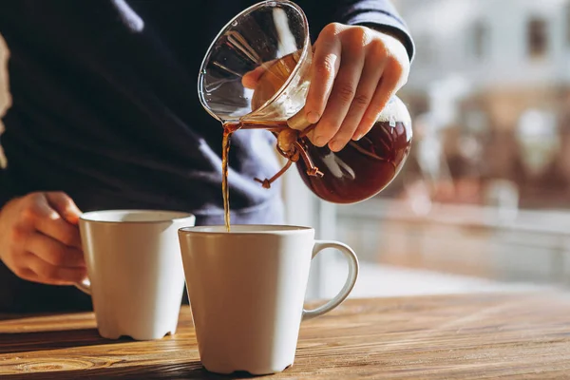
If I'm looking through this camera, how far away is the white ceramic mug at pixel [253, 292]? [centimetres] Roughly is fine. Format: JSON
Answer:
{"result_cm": 63}
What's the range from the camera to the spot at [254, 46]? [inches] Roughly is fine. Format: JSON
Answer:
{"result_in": 29}
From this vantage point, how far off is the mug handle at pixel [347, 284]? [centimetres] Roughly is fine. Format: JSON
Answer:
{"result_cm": 71}
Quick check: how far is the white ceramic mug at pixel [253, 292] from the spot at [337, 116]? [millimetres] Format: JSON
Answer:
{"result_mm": 131}
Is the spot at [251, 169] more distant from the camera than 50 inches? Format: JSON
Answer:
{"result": false}
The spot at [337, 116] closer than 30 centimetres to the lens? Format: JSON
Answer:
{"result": false}
